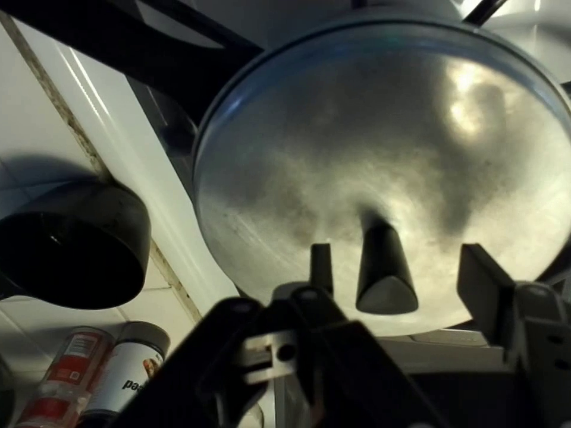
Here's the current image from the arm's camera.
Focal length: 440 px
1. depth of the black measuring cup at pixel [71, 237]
32.7 cm
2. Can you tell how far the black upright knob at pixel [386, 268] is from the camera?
15.0 cm
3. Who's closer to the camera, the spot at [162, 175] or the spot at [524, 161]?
the spot at [524, 161]
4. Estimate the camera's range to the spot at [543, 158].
14.5 cm
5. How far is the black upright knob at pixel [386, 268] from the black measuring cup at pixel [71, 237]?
25.9 cm
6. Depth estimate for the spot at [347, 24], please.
13.7 cm
